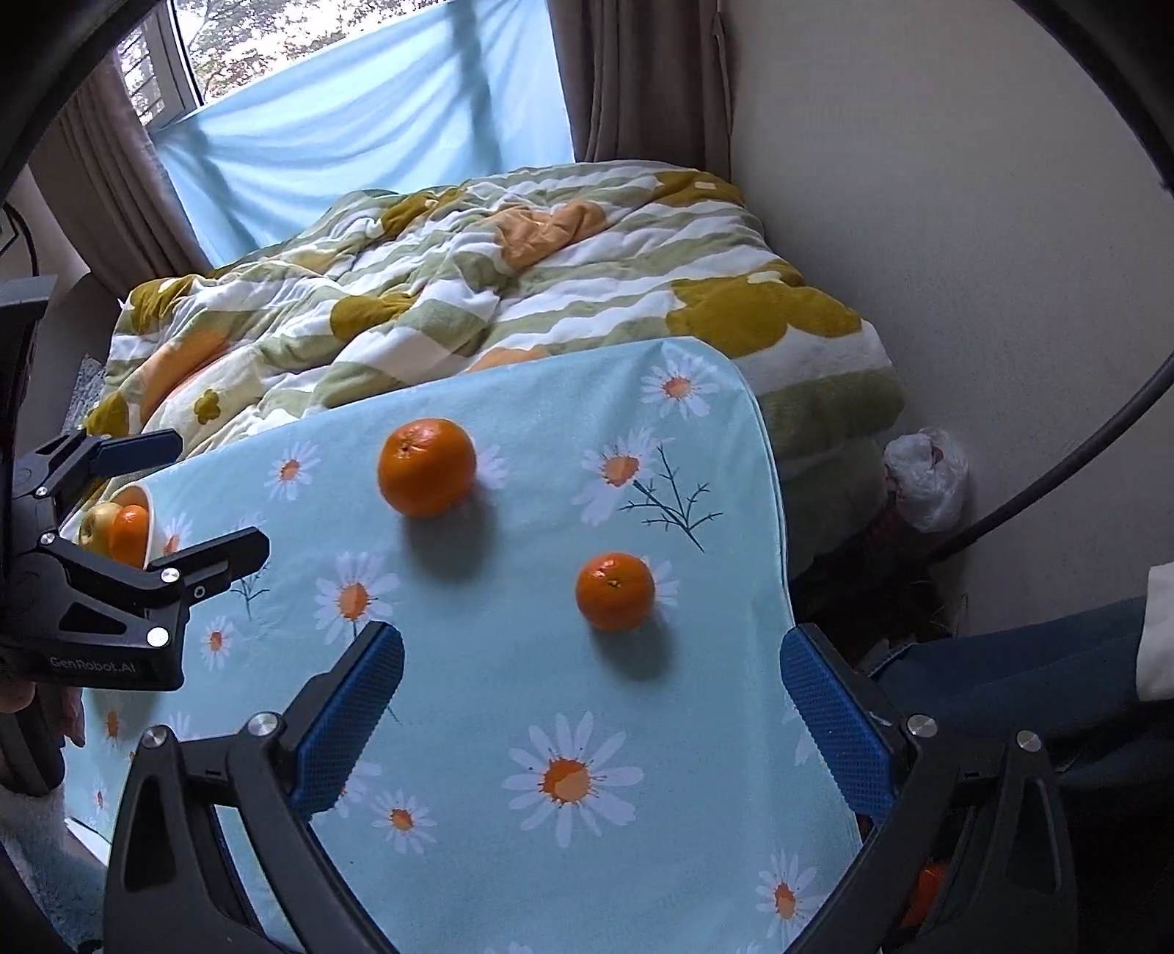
If you had to point to where the white plastic bag seen at (x=927, y=468) is, would you point right or left of centre? Return JSON.
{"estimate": "right"}
If the image were mistakenly rotated 180 degrees, which side of centre would the white plastic bag seen at (x=927, y=468) land on, left or right? Return JSON.
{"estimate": "left"}
